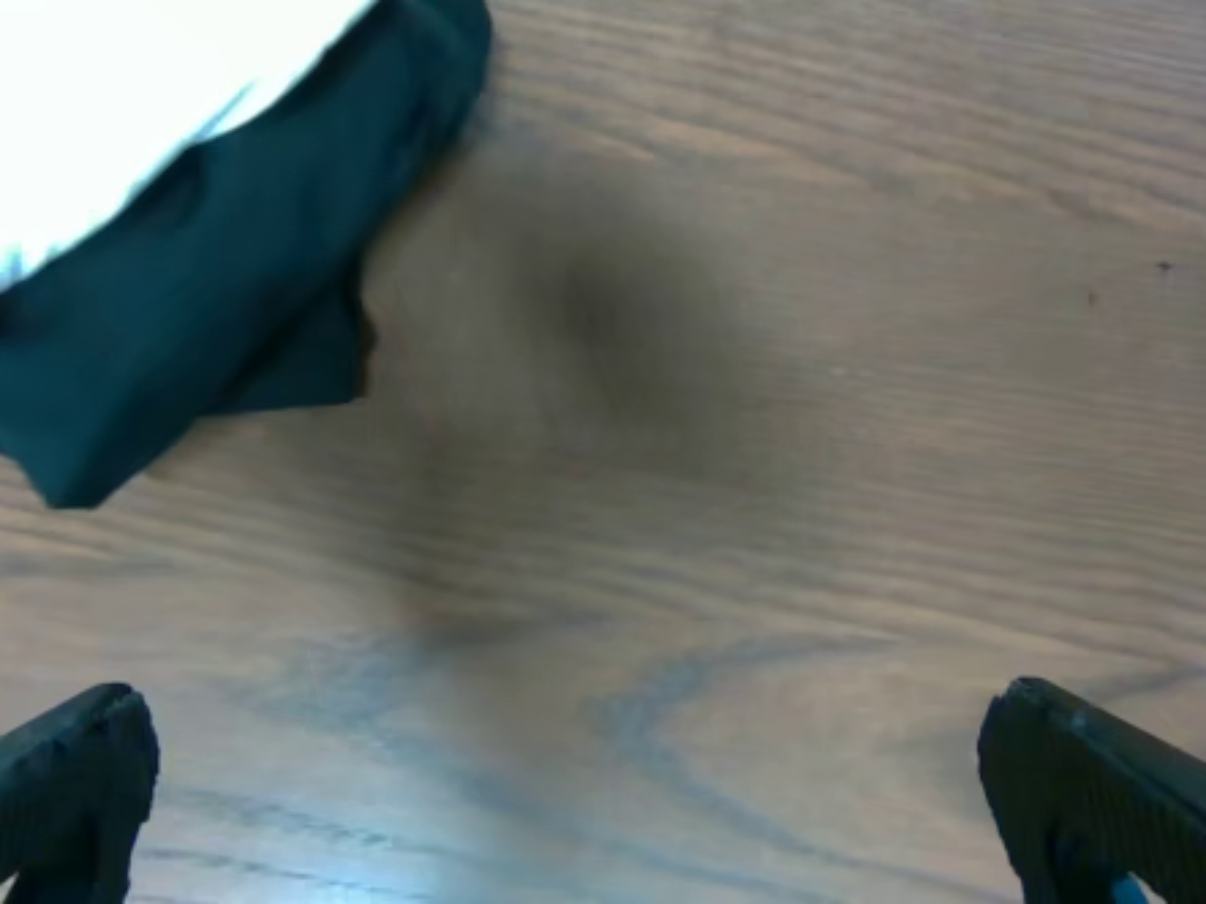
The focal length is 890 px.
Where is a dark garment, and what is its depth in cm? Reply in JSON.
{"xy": [189, 319], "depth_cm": 24.1}
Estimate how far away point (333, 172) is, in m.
0.26
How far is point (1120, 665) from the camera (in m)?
0.31
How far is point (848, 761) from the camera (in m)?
0.29
